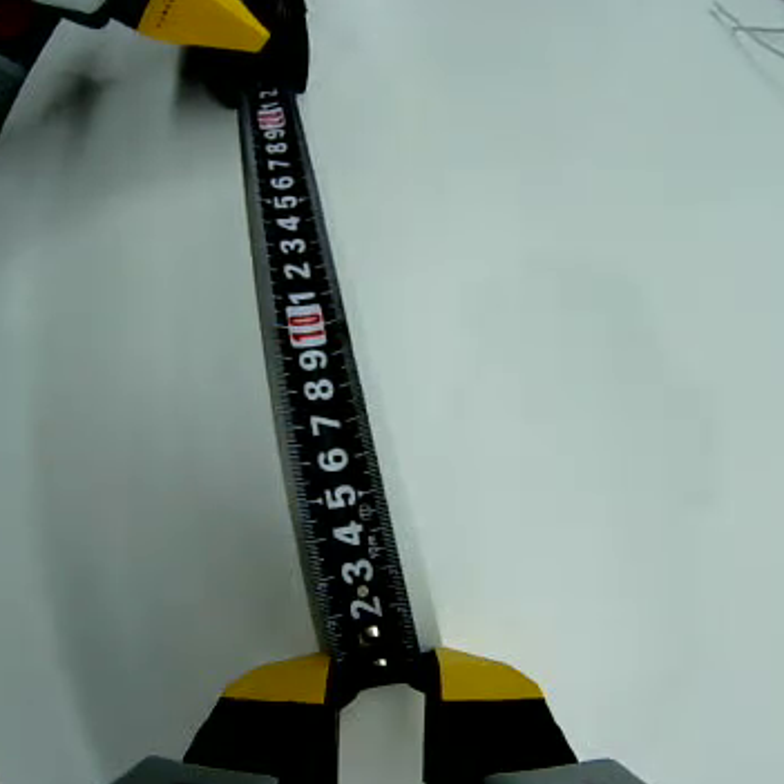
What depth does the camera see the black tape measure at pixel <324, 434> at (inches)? It's 4.7in away.
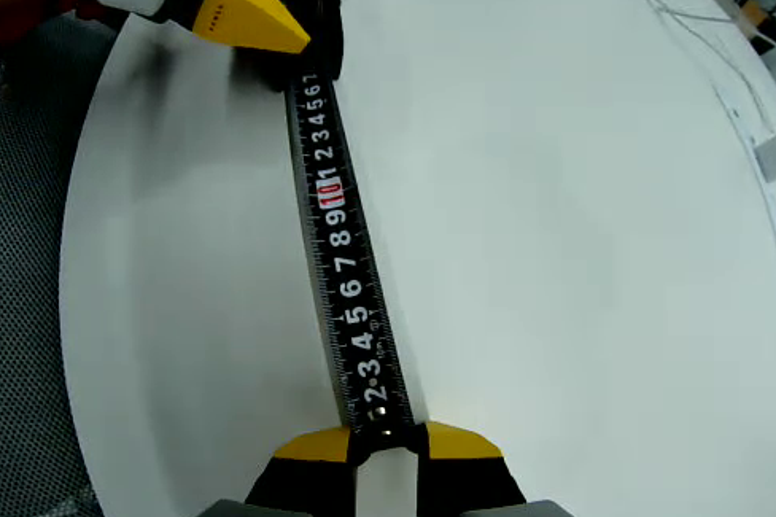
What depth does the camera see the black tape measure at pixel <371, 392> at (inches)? It's 4.4in away.
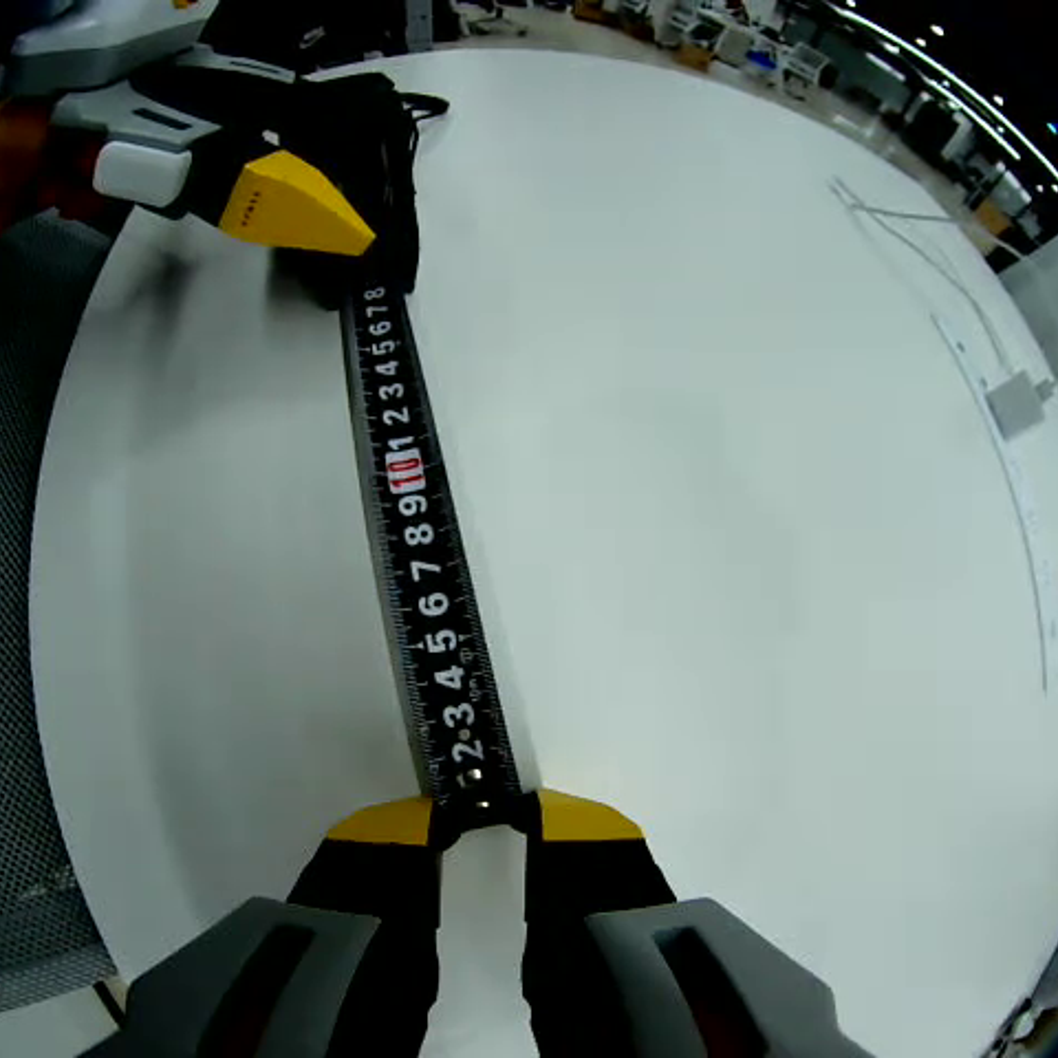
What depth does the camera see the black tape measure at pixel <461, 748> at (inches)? It's 4.4in away.
